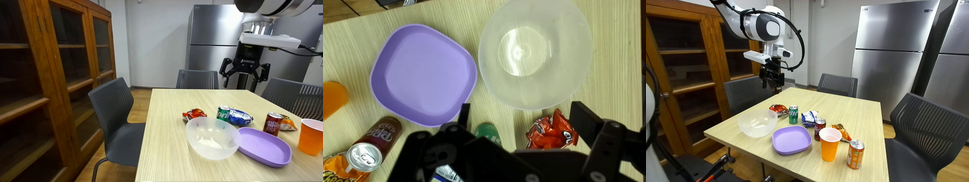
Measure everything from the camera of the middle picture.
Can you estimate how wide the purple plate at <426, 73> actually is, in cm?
18.4
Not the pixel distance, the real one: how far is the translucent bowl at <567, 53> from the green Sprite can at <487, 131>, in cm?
23.0
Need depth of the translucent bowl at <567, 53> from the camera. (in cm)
38.0
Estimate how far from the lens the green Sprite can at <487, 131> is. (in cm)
38.0
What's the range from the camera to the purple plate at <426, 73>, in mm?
381
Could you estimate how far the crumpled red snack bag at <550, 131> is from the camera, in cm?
40.5
